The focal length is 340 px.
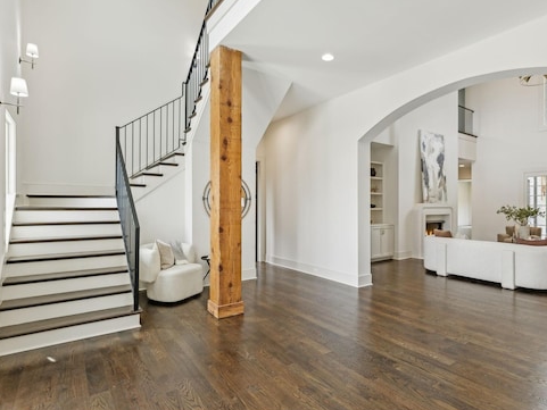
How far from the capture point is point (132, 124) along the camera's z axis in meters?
6.91

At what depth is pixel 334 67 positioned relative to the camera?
457 centimetres

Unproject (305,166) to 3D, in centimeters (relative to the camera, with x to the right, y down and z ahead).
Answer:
(65, -76, 663)

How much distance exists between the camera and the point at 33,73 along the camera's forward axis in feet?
20.2

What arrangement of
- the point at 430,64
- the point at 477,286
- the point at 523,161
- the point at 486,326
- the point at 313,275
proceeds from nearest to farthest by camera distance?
1. the point at 486,326
2. the point at 430,64
3. the point at 477,286
4. the point at 313,275
5. the point at 523,161

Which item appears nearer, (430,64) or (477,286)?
(430,64)

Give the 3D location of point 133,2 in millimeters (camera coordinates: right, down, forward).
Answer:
(-2718, -3982, 7021)

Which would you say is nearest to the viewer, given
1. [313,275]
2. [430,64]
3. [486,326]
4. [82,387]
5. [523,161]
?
[82,387]

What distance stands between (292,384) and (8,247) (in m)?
3.64

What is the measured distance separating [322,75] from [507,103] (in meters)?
8.17

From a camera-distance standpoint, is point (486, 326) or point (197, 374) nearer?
point (197, 374)

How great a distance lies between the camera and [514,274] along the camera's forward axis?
16.1 ft

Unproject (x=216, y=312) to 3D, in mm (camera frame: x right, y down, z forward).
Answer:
(-652, 1272, 4007)

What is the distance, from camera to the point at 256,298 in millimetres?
4798

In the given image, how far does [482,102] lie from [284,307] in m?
10.1

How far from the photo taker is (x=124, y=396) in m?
2.41

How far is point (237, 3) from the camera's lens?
3622 millimetres

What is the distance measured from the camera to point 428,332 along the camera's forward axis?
131 inches

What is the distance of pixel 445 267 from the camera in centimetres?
594

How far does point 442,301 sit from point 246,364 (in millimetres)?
3006

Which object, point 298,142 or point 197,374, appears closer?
point 197,374

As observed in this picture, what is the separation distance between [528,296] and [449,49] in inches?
142

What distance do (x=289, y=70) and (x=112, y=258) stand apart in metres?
3.42
